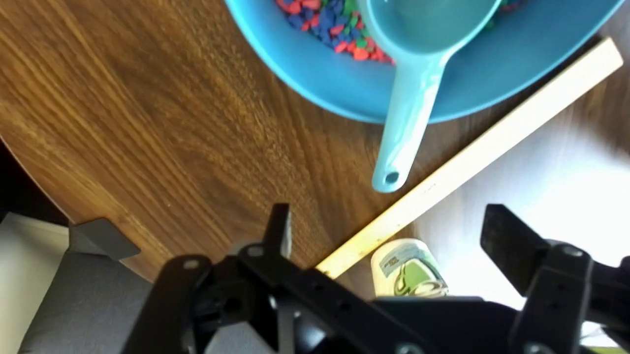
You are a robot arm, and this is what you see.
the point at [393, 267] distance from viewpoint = 34 cm.
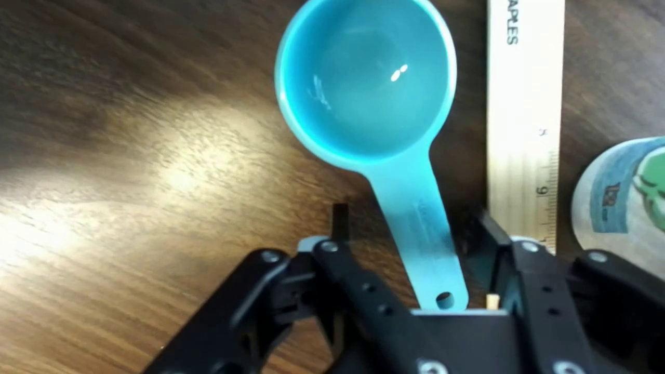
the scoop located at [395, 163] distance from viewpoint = 14 cm.
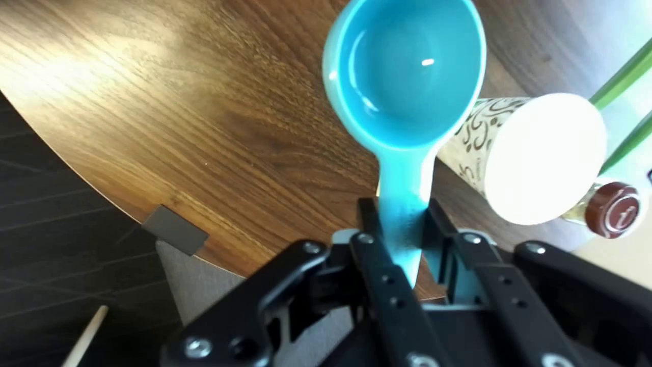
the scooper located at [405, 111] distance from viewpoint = 16 cm.
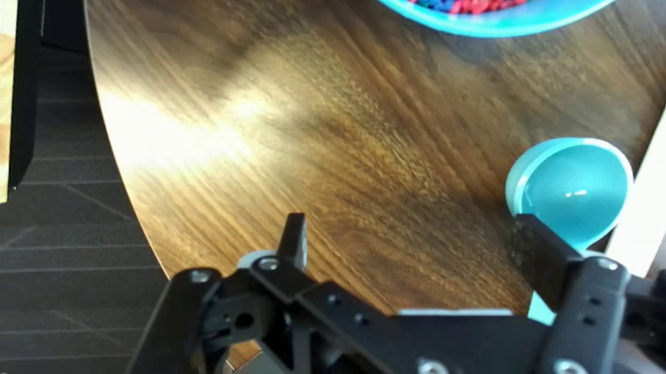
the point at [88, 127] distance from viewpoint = 126 cm.
